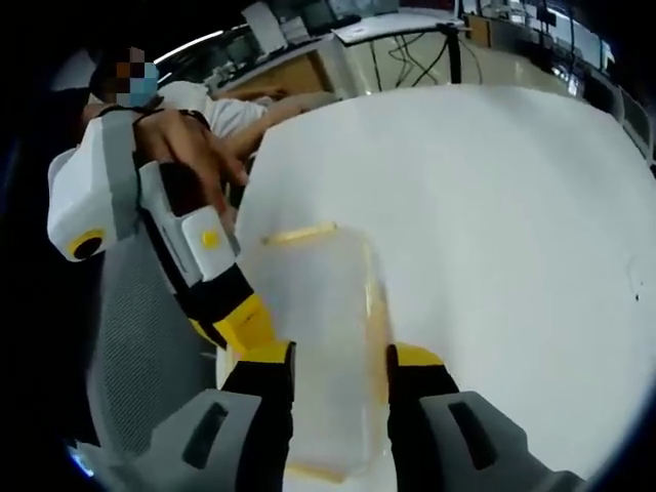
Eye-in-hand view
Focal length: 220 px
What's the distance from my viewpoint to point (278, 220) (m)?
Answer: 0.278 m
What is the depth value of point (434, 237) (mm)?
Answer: 198 mm
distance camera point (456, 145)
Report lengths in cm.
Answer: 23.7 cm
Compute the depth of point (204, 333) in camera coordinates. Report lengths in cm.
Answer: 13.7 cm
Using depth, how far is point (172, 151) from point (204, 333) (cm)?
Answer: 13.1 cm
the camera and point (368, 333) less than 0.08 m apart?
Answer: no
